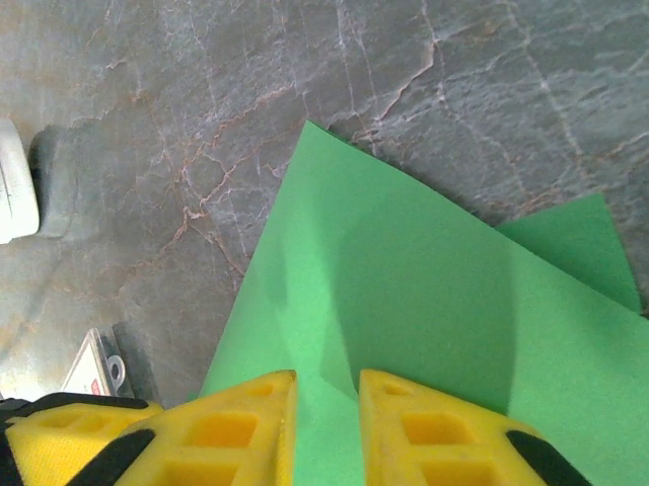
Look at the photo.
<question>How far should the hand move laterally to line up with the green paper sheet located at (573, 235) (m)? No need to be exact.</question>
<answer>0.04 metres to the right</answer>
